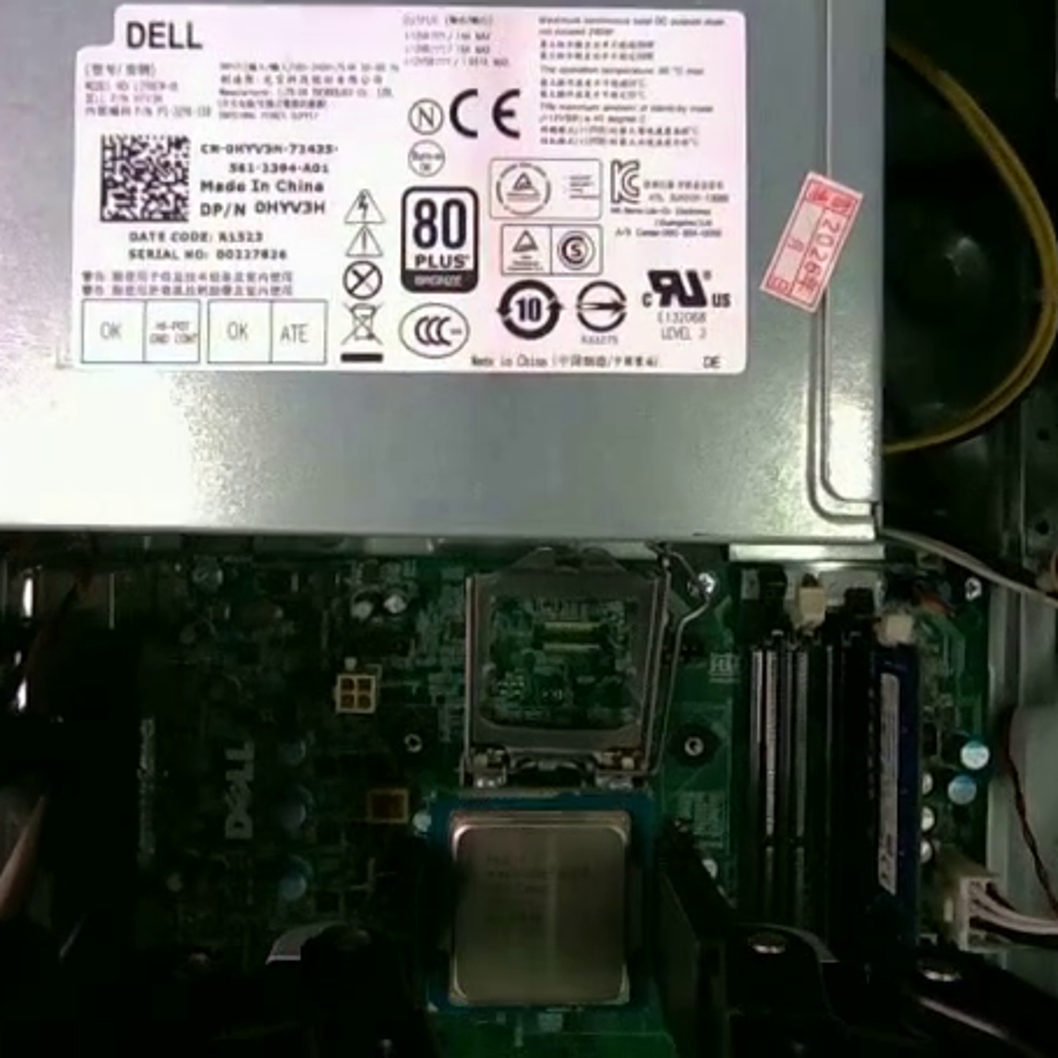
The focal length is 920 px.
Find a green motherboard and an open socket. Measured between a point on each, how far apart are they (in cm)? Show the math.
Green motherboard: pixel (280, 732), depth ≈ 24.7 cm
Open socket: pixel (558, 651), depth ≈ 24.8 cm
Offset in the image plane ≈ 7.8 cm
Depth offset = 24.8 - 24.7 = 0.1 cm
Distance = √(offset in the image plane² + depth offset²) = √(7.8² + 0.1²) = 7.8 cm
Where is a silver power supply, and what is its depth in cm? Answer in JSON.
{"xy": [327, 220], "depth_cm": 10.5}
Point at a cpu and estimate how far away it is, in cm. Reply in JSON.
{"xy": [539, 907], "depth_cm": 15.0}
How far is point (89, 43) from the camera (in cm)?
10.5
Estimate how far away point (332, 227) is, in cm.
10.5
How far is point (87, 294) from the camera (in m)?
0.105
